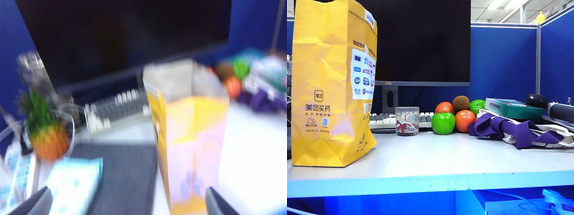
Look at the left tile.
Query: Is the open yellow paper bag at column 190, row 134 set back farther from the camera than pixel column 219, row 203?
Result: Yes.
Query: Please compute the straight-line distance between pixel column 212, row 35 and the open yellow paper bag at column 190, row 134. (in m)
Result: The distance is about 0.510 m.
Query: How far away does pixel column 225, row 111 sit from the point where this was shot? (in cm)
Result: 30.2 cm, roughly.
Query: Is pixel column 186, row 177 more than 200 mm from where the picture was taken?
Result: Yes.
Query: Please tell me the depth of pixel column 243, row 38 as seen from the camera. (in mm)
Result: Its depth is about 924 mm.
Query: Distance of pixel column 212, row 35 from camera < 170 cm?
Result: Yes.
